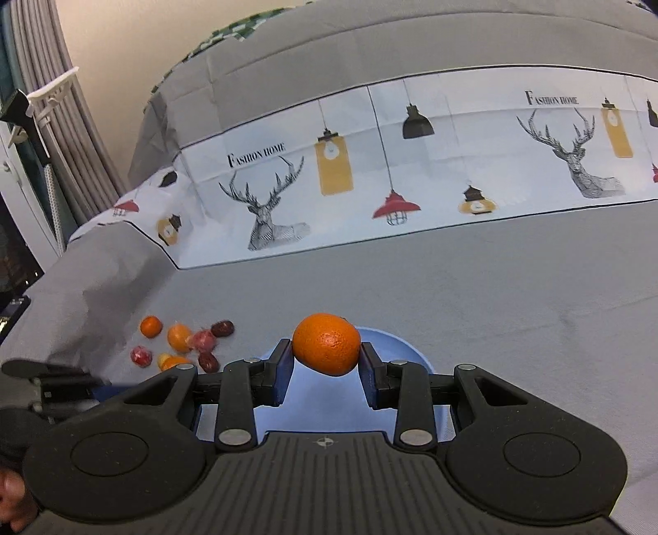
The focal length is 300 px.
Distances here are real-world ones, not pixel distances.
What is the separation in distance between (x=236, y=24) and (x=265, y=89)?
0.296 meters

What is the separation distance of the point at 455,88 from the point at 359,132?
206 millimetres

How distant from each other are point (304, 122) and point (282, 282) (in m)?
0.326

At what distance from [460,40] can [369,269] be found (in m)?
0.479

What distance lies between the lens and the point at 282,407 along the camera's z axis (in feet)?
0.917

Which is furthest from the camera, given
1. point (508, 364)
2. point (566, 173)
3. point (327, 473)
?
point (566, 173)

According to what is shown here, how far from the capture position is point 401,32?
0.439 meters

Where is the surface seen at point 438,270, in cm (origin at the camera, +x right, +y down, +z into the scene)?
(14.4, -0.7, 37.5)

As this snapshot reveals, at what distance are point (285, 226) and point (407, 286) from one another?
0.949 feet

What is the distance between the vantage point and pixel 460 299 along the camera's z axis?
325 millimetres

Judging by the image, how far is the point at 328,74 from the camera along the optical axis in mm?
506

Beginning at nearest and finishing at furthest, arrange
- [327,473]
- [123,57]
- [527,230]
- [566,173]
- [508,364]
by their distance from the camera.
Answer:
[327,473] < [508,364] < [527,230] < [566,173] < [123,57]

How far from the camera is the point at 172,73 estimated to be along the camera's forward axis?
1.918 ft

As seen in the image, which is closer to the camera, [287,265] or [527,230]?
[527,230]

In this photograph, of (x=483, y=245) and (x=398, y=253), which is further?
(x=398, y=253)

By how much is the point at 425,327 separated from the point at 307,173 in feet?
1.276

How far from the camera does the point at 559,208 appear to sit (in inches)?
15.17

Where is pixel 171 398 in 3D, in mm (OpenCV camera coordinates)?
(-40, 33, 70)

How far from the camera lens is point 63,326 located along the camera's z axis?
321 mm

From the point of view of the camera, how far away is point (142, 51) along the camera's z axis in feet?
2.157

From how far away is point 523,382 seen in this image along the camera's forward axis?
0.220 m

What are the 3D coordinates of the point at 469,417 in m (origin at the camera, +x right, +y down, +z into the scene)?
(0.037, 0.037, 0.067)

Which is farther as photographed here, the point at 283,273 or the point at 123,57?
the point at 123,57
